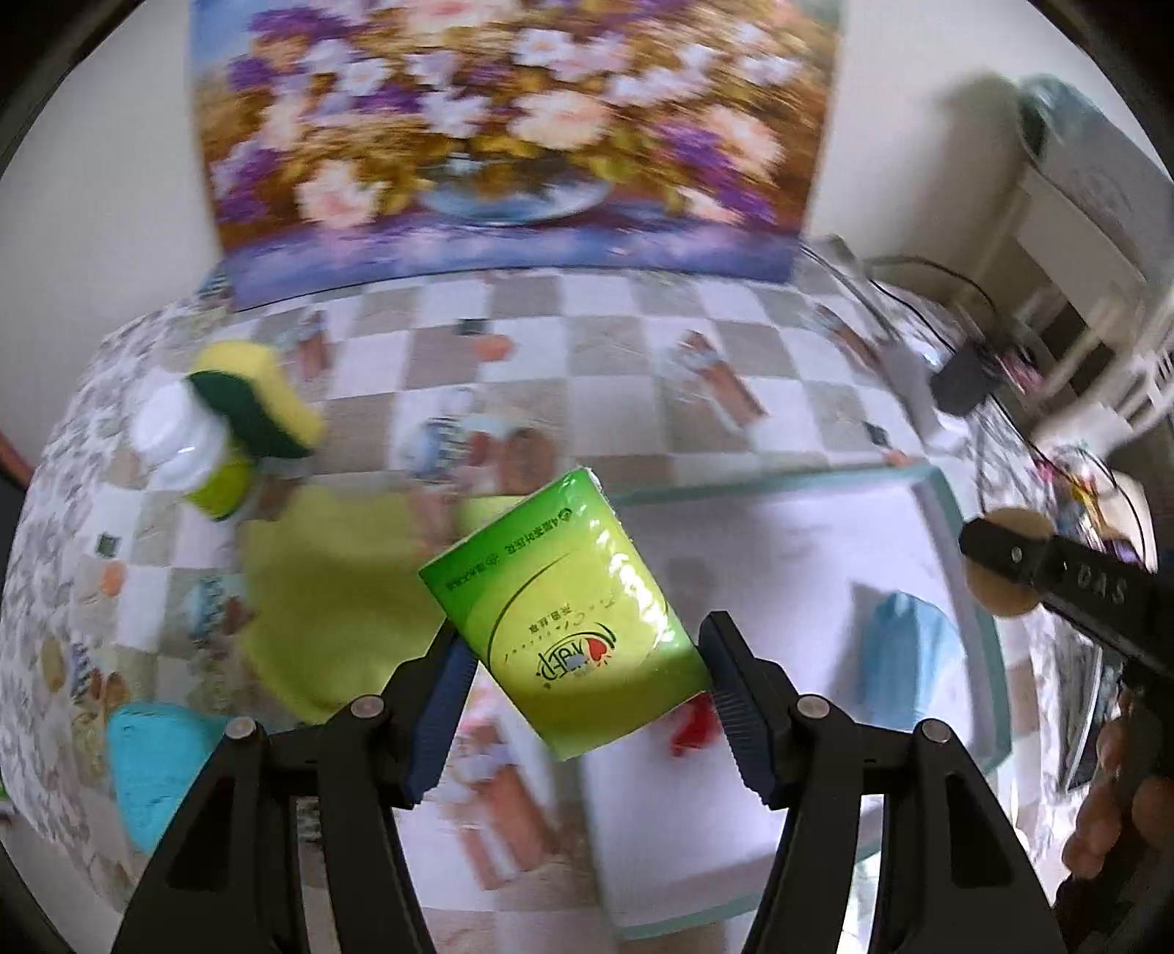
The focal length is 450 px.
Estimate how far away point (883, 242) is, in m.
0.415
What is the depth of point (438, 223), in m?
0.328
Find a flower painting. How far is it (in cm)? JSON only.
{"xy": [393, 147], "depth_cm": 26.4}
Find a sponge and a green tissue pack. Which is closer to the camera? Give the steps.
Sponge: pixel (238, 379), depth ≈ 19.0 cm
Green tissue pack: pixel (552, 594), depth ≈ 9.7 cm
Comparison: 9.7 < 19.0
Answer: green tissue pack
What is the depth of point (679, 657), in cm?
10.2
